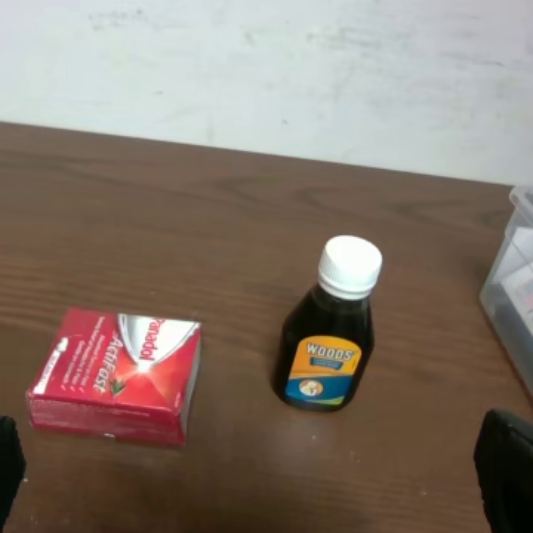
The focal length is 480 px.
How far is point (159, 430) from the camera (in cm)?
26.2
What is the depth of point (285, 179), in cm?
55.6
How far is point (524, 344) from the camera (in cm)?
34.4
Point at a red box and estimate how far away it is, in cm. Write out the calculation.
Position in the image: (113, 385)
Endpoints: (45, 367), (193, 384)
Size in pixels = √((193 - 45)² + (384 - 367)²) = 149 px
Actual size ≈ 8.3 cm
Depth = focal length · actual size / size in pixels = 480 · 8.3 / 149 = 26.7 cm
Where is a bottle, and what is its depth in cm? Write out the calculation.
Position in the image: (327, 339)
Endpoints: (292, 313), (371, 333)
Size in pixels = √((371 - 292)² + (333 - 313)²) = 81 px
Actual size ≈ 4.5 cm
Depth = focal length · actual size / size in pixels = 480 · 4.5 / 81 = 26.7 cm
